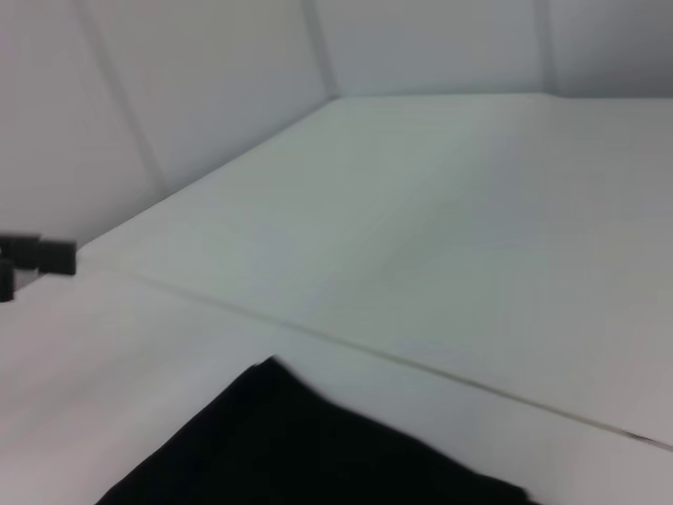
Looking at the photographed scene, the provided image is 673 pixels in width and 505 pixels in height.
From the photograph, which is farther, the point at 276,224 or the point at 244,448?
the point at 276,224

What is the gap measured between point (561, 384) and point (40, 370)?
1.503 ft

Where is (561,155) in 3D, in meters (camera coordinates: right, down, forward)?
(0.249, -0.113, 0.731)

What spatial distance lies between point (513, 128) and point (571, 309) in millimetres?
395

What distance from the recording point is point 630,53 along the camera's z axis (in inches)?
31.62

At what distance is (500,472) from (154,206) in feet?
2.190

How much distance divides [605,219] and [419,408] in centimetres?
28.2

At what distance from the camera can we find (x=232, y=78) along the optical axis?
38.34 inches

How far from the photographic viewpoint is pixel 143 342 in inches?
23.51

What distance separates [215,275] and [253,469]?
296 mm

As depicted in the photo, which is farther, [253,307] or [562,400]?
[253,307]

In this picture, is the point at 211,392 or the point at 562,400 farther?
the point at 211,392

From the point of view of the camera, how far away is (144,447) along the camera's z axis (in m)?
0.467

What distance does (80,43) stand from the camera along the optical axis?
81.2cm

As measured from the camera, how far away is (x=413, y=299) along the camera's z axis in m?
0.554

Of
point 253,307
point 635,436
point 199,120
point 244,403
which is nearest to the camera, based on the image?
point 635,436

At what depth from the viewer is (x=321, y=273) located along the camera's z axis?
632 mm

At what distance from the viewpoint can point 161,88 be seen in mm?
899

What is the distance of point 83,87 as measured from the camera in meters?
0.828

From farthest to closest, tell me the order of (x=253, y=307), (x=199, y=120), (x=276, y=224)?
(x=199, y=120)
(x=276, y=224)
(x=253, y=307)

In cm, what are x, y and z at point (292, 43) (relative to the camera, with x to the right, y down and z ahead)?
(-8.0, -34.0, 103.3)

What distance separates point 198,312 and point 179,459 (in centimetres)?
19.6

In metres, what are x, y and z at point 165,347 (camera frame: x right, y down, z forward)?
(-0.160, 0.085, 0.579)
